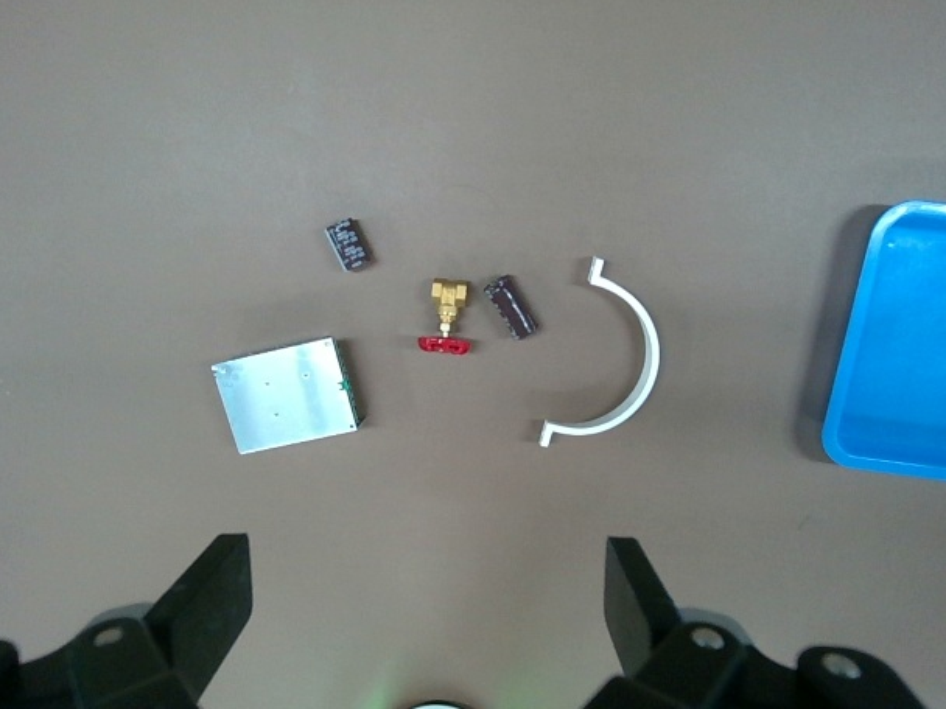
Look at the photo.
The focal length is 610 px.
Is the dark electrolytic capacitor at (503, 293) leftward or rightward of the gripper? right
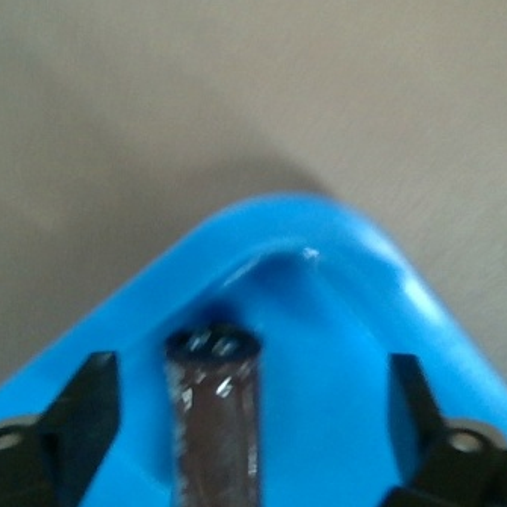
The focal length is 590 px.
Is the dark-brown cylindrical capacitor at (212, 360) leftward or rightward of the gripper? left
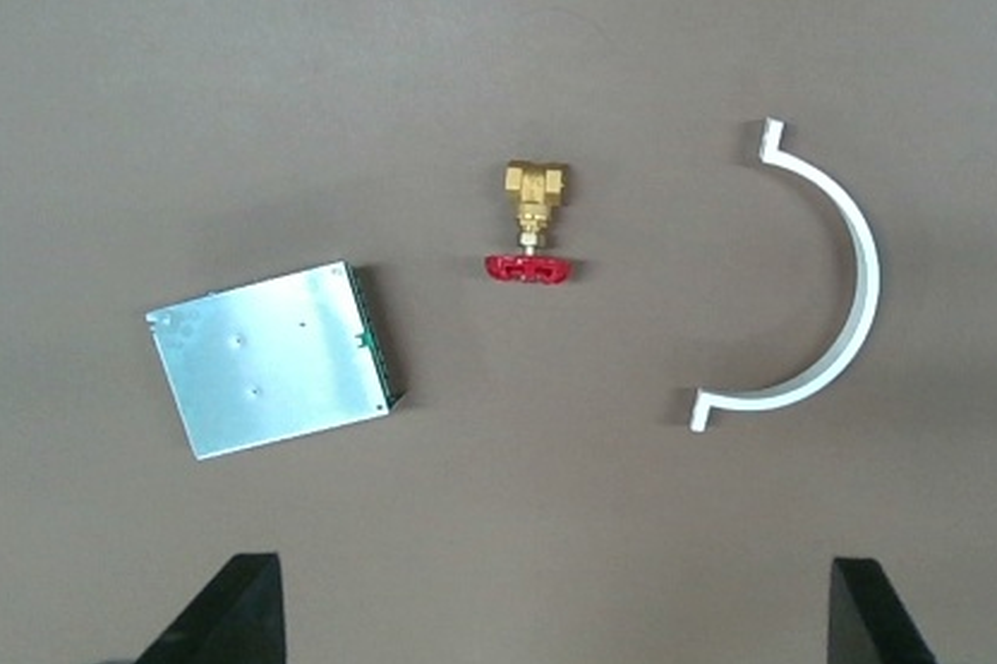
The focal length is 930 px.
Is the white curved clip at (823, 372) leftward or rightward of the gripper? right
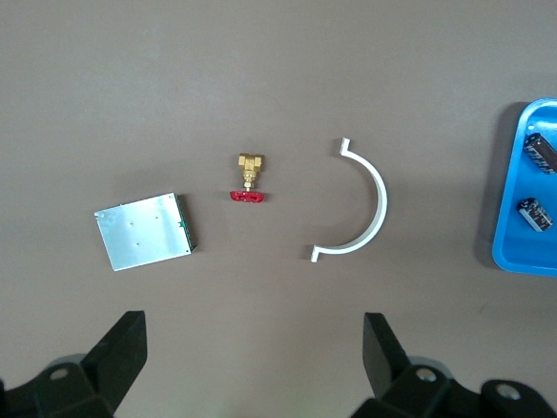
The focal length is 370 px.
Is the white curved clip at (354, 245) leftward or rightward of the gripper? right
